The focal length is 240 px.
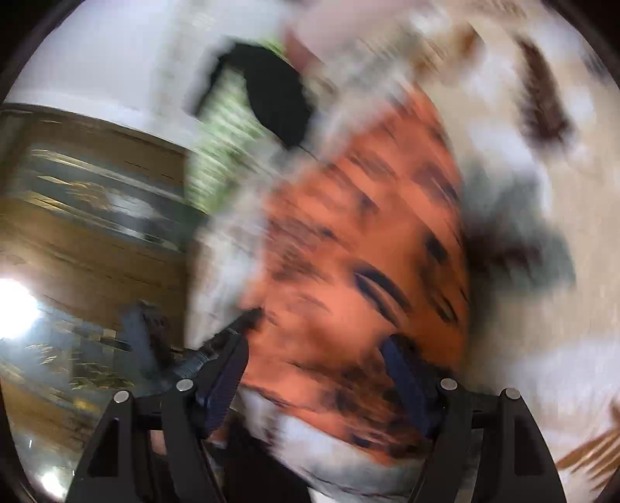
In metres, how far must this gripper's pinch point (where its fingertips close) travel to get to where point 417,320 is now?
0.056

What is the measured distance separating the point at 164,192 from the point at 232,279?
94.2 cm

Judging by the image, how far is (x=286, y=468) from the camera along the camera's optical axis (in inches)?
7.24

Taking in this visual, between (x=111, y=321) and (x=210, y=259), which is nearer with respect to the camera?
(x=210, y=259)

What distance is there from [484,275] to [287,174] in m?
0.359

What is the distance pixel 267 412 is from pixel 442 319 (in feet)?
0.724

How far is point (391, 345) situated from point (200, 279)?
716 millimetres

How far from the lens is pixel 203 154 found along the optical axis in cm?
53.8

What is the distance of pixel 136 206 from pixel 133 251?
0.742 feet

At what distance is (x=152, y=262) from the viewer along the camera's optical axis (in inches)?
38.71

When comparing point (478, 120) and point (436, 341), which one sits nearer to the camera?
point (436, 341)

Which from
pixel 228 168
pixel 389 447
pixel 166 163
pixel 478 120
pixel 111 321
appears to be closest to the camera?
pixel 389 447

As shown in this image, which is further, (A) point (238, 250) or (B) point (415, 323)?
(A) point (238, 250)

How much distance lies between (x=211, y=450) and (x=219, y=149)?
2.029ft

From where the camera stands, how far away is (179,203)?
1081 mm

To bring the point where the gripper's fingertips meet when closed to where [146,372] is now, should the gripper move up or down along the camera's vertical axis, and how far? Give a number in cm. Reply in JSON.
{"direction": "down", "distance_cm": 6.5}

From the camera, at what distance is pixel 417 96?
0.136 metres

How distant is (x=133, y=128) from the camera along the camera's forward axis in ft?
2.802

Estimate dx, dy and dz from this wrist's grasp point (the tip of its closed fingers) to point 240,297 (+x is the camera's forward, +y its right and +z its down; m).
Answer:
(0.254, -0.122, 0.004)

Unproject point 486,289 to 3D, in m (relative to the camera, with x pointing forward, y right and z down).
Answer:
(0.113, 0.102, 0.010)

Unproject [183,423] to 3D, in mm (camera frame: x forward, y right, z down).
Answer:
(52, -38, 44)

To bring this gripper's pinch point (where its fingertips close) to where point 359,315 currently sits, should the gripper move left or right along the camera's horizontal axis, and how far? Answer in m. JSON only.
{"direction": "right", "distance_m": 0.024}

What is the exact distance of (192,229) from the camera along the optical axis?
114.2 cm

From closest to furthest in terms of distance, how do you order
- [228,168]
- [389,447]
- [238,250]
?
1. [389,447]
2. [238,250]
3. [228,168]

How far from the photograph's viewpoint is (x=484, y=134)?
0.129 meters

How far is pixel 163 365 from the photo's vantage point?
0.196 metres

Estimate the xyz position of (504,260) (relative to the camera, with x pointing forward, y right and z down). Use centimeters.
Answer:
(10.8, 11.2, -0.7)
